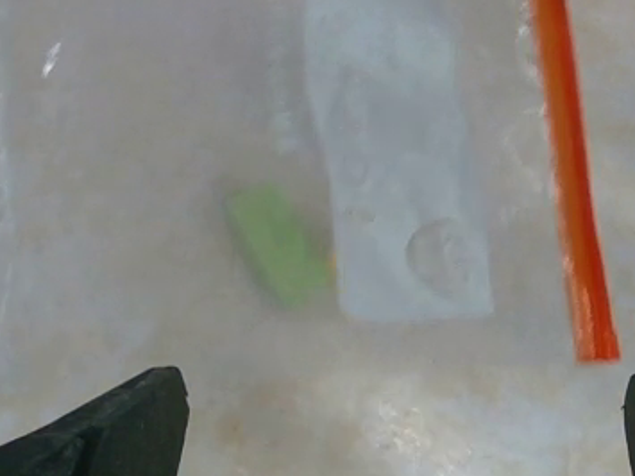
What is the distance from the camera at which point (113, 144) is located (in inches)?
14.75

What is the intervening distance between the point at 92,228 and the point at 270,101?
0.110m

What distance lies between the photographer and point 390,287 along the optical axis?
376mm

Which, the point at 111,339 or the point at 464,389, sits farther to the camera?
the point at 464,389

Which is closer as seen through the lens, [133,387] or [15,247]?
[133,387]

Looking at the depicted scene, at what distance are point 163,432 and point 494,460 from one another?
25.0 centimetres

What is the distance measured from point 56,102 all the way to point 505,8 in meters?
0.258

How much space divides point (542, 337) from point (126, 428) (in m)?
0.299

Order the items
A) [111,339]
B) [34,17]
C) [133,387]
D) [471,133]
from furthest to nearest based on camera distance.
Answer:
[471,133]
[34,17]
[111,339]
[133,387]

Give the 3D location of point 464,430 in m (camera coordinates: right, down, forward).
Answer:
(0.070, 0.091, 0.355)

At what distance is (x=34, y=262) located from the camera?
0.346 metres

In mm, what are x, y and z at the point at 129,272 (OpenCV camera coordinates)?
(-82, 16, 353)

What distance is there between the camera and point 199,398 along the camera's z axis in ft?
1.107

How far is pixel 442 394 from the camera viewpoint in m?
0.360

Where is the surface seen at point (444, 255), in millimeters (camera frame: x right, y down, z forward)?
(65, 9, 389)

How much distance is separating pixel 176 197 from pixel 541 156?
0.655ft

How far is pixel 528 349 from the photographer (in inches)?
14.90

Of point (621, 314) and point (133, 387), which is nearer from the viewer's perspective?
point (133, 387)

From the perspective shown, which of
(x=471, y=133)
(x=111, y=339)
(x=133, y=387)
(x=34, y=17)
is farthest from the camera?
(x=471, y=133)

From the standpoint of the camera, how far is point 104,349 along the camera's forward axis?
337 mm

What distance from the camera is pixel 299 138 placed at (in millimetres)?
397

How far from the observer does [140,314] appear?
0.346m

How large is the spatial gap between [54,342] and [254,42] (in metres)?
0.183
